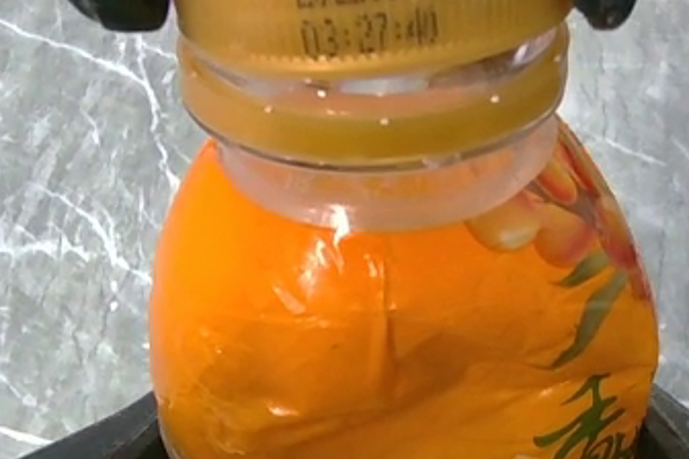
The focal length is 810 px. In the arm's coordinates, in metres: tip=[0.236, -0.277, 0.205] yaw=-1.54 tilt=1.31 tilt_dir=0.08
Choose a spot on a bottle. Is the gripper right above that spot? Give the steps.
Bottle: at (404, 322)
Where the gripper would land: (426, 376)
Gap right in the image ~ 0.013 m (measured in the arm's xy plane; from this camera angle, the point appears left of the landing spot)
Gap up in the image ~ -0.015 m (measured in the arm's xy plane; from this camera angle, the point appears above the landing spot)
Image right, in the arm's axes = (cos(yaw), sin(yaw)) = (cos(-1.54), sin(-1.54)) = (0.031, -1.000)
Image up, in the arm's axes = (-sin(yaw), cos(yaw)) = (1.000, 0.031)
Move = gap right * image right + gap up * image up = 0.013 * (0.031, -1.000) + (-0.015) * (1.000, 0.031) = (-0.015, -0.013) m
Target = tip + move = (0.236, -0.277) + (-0.015, -0.013) = (0.221, -0.290) m
Length of the move = sqrt((-0.015)**2 + (-0.013)**2) = 0.01985 m
Lined up (within 0.02 m)? 0.01985 < 0.02, so yes
